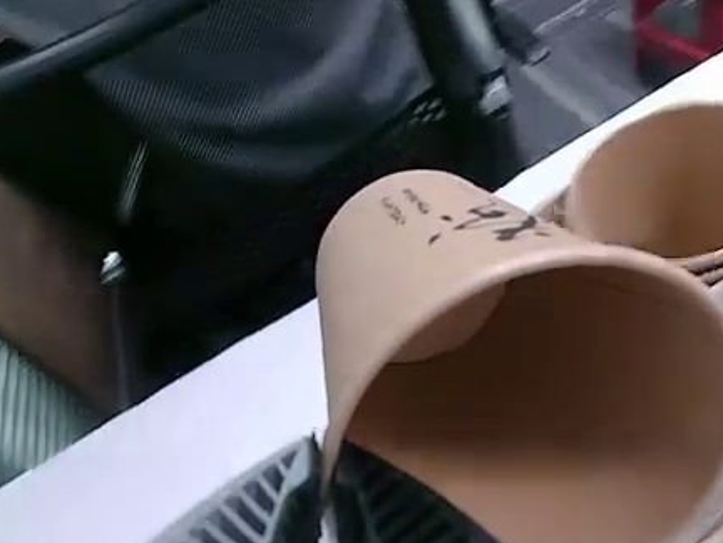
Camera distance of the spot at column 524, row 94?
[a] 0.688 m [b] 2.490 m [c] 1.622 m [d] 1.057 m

[c]

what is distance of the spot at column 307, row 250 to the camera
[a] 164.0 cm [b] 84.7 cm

[b]

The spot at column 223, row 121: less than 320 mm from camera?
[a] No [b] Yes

[a]

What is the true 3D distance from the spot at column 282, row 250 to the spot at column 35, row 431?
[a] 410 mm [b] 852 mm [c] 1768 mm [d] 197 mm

[a]

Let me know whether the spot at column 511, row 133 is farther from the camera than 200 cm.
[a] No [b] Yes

[a]

